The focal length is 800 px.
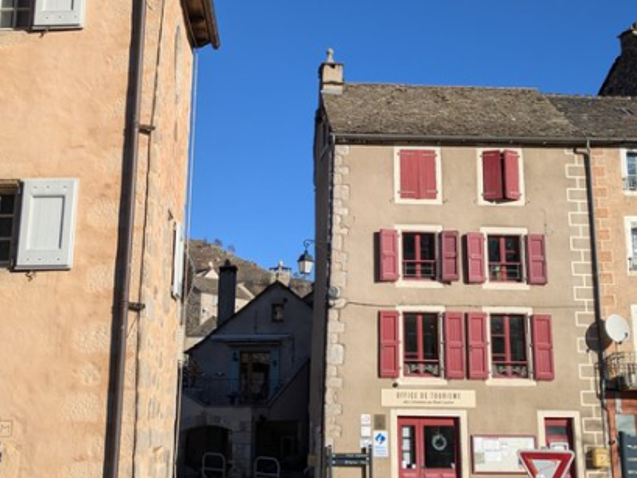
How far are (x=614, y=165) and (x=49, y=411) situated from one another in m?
17.0

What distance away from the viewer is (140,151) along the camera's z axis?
829 centimetres

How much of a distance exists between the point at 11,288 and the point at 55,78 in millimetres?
2278

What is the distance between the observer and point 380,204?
65.9ft

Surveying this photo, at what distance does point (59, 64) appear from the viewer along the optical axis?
8591 mm

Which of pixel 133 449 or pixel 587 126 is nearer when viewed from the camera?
pixel 133 449

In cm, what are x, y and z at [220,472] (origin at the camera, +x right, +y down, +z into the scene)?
(-320, 765, 2620)

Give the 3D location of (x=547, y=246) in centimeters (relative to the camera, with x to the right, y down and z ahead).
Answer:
(581, 20, 1999)

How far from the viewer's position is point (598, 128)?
70.8 ft

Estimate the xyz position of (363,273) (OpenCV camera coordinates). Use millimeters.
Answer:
(1121, 845, 19585)

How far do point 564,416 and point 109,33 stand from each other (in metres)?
14.5

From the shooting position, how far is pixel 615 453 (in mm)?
18555

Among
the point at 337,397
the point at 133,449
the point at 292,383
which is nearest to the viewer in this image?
the point at 133,449

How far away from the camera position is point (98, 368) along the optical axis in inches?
304

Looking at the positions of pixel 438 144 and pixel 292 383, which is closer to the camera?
pixel 438 144

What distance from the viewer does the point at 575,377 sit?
752 inches

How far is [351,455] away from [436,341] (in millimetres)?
3426

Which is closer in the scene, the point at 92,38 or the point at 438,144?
the point at 92,38

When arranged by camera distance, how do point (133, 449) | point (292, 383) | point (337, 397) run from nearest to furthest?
point (133, 449), point (337, 397), point (292, 383)

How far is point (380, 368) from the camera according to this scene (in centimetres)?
1895

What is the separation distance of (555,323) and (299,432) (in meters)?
11.5

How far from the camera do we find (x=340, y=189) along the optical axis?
20068 millimetres

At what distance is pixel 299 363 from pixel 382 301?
939cm
